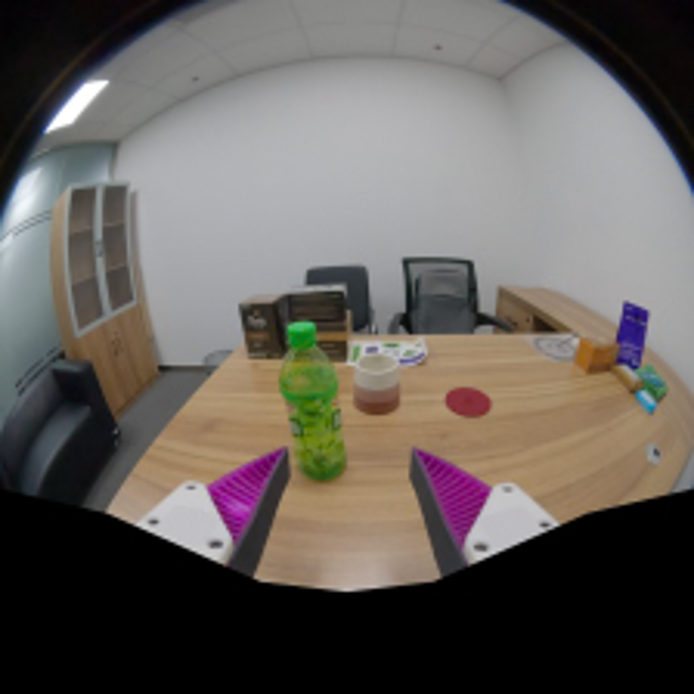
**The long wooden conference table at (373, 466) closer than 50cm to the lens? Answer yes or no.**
Yes.

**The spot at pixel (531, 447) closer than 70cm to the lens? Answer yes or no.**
Yes.

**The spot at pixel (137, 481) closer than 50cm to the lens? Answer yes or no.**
Yes.

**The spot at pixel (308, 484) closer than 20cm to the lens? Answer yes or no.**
No.

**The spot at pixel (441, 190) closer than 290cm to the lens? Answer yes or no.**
Yes.

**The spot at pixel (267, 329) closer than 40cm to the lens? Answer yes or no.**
No.

